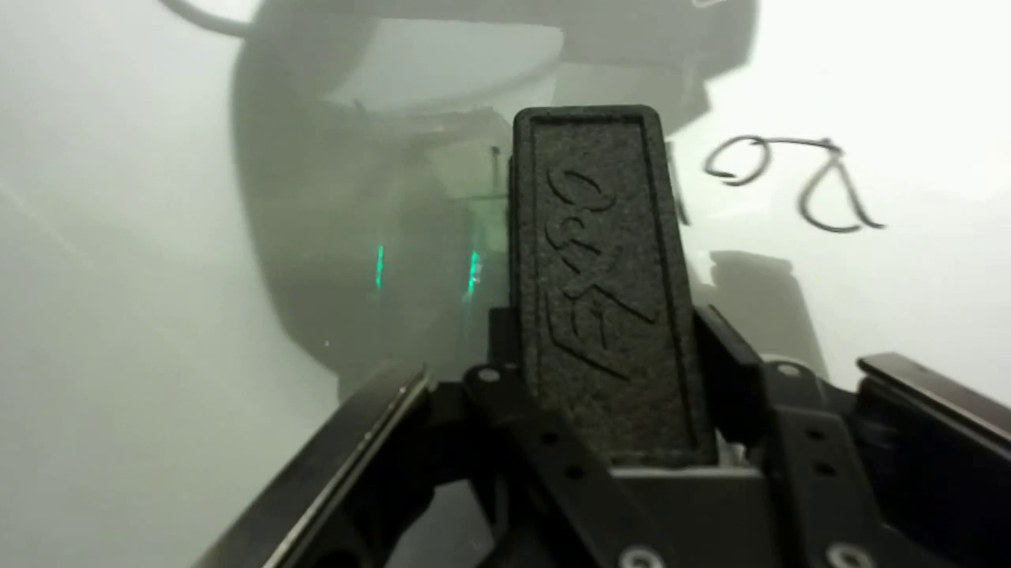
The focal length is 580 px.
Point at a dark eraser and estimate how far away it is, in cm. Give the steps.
Location: (602, 300)
Edges: (513, 303), (686, 274)
Span in pixels = √((686 - 513)² + (303 - 274)²) = 175 px
Real span ≈ 4.8 cm
Distance = focal length · real span / span in pixels = 580 · 4.8 / 175 = 15.9 cm
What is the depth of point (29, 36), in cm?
27.9
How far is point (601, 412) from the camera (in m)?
0.142
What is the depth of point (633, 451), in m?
0.138
